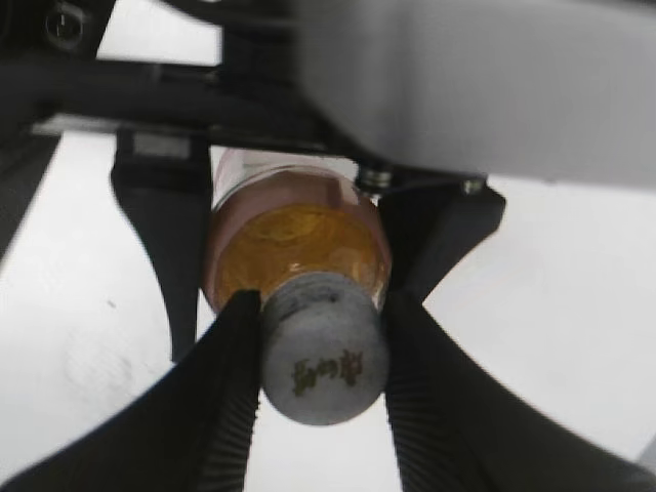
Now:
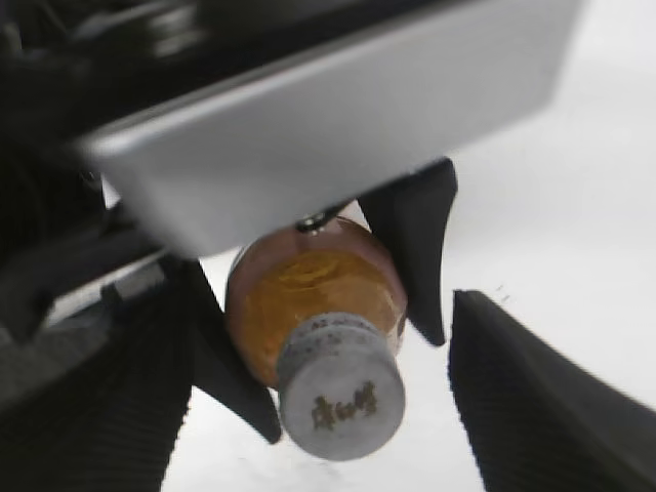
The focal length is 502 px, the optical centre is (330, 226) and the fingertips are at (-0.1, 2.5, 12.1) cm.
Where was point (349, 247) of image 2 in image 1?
[369, 225]
